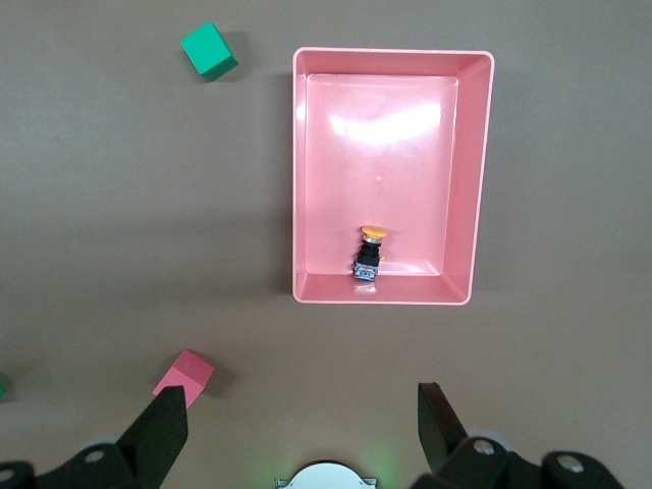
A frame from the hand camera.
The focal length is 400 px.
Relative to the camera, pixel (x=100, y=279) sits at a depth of 63.2cm.
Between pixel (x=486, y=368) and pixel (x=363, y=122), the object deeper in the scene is pixel (x=486, y=368).
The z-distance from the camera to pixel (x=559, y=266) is 62.2cm.
